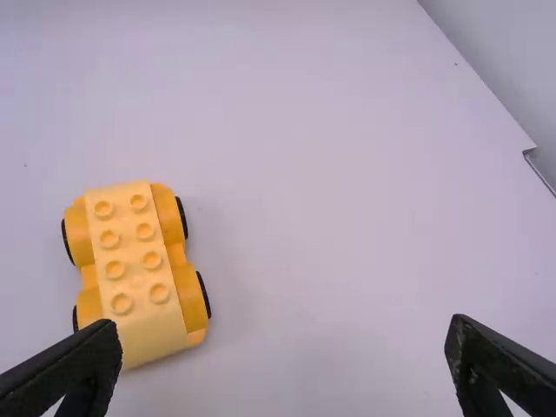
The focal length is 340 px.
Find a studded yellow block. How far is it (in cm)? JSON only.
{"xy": [124, 236], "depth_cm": 16.1}
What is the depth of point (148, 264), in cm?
15.7
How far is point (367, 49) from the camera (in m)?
0.352
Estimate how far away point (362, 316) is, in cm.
21.2
